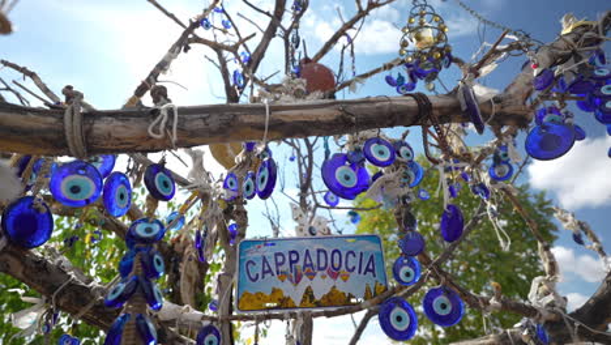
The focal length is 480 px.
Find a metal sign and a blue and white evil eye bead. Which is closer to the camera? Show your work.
Metal sign: at (308, 272), depth ≈ 98.5 cm
Blue and white evil eye bead: at (76, 184), depth ≈ 79.7 cm
Compare the depths: 79.7 < 98.5
Closer: blue and white evil eye bead
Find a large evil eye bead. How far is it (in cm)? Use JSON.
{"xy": [550, 141], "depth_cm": 91.4}
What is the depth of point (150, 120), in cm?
78.5
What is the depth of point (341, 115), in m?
0.84
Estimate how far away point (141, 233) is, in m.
0.76
